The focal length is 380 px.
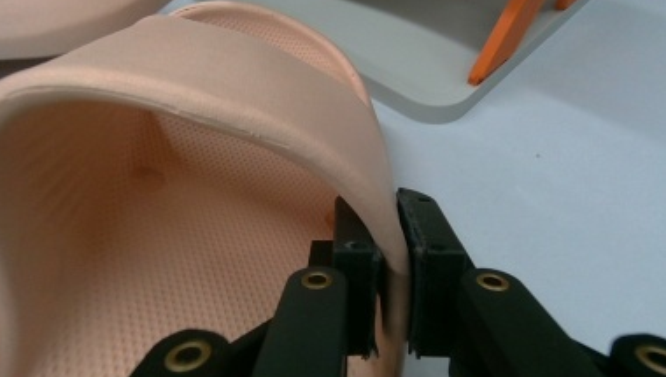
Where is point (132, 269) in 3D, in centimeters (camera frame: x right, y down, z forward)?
(-6.1, 2.5, 11.7)

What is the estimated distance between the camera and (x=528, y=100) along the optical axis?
206 mm

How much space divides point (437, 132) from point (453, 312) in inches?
5.33

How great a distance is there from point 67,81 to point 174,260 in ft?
0.23

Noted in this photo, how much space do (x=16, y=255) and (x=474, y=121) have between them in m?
0.19

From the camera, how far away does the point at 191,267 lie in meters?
0.12

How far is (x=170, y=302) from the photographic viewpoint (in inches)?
4.29

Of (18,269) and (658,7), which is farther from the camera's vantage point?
(658,7)

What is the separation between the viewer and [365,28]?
241mm

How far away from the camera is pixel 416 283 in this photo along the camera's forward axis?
0.07 m

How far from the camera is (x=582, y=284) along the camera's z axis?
0.14 metres

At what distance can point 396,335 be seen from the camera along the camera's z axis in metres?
0.08

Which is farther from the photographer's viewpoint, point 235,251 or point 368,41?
point 368,41

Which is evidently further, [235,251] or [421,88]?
[421,88]

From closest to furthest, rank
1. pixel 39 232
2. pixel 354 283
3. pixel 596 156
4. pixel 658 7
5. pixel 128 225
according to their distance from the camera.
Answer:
pixel 354 283, pixel 39 232, pixel 128 225, pixel 596 156, pixel 658 7

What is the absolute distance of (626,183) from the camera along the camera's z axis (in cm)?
16.7

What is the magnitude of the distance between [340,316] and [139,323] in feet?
0.23

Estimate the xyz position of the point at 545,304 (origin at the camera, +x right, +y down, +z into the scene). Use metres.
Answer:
(0.077, 0.042, 0.135)

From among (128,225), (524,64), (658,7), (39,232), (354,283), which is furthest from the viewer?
(658,7)

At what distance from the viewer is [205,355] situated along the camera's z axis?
0.177ft

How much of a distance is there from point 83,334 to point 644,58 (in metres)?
0.31

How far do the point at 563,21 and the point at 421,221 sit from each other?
0.25 meters

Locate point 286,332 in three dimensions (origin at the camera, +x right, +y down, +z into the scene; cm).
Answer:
(-0.7, 2.1, 5.5)
